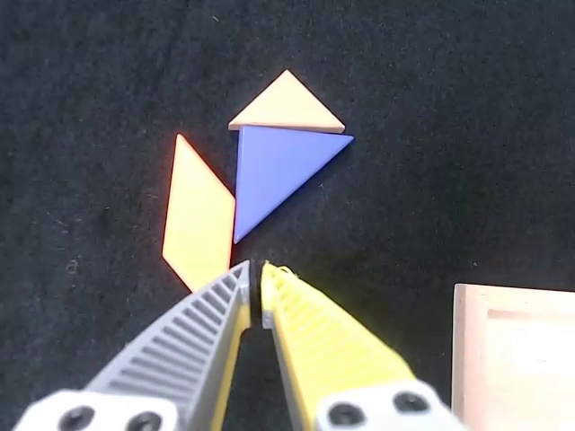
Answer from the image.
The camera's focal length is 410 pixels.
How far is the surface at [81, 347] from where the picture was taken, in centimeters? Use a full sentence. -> The camera's distance to the surface at [81, 347] comes out to 15.1 centimetres.
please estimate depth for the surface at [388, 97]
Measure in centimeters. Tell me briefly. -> The surface at [388, 97] sits 18.3 centimetres from the camera.
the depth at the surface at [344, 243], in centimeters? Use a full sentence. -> From the lens, the surface at [344, 243] is about 17.1 centimetres away.
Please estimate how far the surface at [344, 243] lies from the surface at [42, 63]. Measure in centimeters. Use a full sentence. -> A straight line from the surface at [344, 243] to the surface at [42, 63] would be 14.2 centimetres long.
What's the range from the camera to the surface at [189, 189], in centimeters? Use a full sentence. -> The surface at [189, 189] lies at roughly 15.9 centimetres from the camera.
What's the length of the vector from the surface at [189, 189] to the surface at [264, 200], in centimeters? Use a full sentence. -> A string stretched from the surface at [189, 189] to the surface at [264, 200] would measure 3.0 centimetres.
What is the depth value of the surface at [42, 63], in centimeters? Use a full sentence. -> In this image, the depth of the surface at [42, 63] is roughly 16.4 centimetres.
